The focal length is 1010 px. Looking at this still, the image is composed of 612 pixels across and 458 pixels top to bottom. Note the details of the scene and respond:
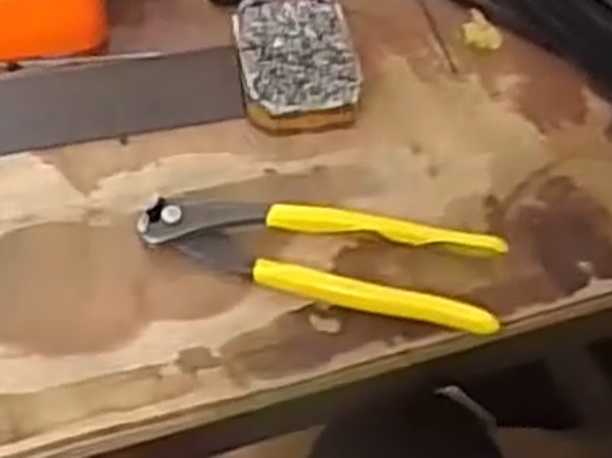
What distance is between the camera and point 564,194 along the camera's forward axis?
19.61 inches

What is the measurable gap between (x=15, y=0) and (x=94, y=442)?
0.244m

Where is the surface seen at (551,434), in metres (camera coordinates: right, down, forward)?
(0.258, 0.216, 1.095)

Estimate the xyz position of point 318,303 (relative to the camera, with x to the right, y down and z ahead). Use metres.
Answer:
(0.006, 0.034, 0.457)

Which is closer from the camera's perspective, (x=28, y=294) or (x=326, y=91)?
(x=28, y=294)

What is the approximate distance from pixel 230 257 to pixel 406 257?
0.082 meters

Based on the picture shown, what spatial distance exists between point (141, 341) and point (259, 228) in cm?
7.9

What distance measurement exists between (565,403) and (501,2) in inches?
24.23

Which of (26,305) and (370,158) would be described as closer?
(26,305)

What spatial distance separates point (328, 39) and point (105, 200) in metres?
0.147

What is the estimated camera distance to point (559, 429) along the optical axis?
1087 mm

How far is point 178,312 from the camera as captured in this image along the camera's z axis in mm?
454

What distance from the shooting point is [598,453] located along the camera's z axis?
1060 mm

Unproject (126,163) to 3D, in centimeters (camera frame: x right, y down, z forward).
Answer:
(-9.0, -3.3, 50.1)

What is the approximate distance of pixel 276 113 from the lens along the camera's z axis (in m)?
0.501

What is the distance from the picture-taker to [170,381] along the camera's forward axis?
0.431 m

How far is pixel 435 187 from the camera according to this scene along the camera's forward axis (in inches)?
19.80

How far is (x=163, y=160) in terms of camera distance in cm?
50.3

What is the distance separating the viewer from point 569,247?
0.482 metres

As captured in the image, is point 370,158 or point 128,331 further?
point 370,158

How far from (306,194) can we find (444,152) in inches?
3.00
